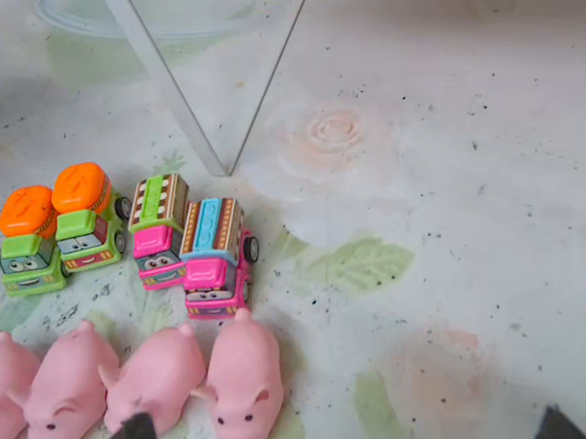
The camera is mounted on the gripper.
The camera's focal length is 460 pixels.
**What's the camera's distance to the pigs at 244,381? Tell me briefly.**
Estimated at 7.6 inches.

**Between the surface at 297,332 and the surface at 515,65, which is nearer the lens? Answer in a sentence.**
That would be the surface at 297,332.

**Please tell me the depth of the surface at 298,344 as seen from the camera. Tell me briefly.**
Roughly 8.8 inches.

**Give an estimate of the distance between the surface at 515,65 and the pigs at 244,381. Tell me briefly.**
~9.5 inches

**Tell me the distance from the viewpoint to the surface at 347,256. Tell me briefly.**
Approximately 9.4 inches.

